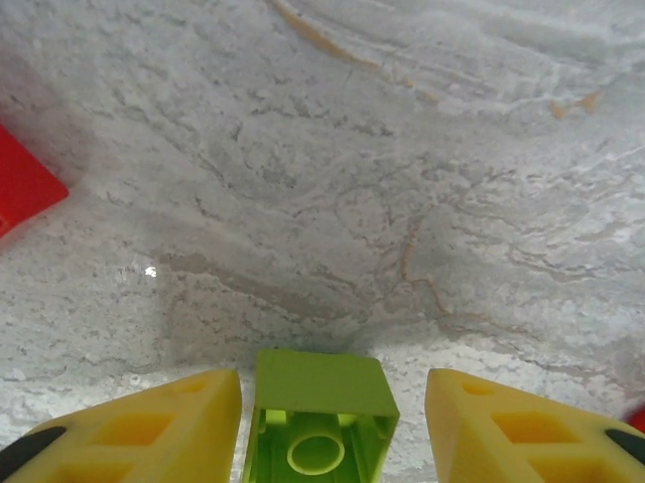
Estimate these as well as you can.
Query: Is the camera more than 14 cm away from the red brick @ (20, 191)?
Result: No.
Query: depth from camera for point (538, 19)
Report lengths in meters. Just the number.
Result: 0.082
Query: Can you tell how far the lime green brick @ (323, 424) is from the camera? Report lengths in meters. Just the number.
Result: 0.087
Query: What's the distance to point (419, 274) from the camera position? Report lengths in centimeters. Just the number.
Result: 10.1
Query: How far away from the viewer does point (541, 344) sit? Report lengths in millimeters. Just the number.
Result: 115
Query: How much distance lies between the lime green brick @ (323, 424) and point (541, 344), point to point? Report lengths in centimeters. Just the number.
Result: 7.0
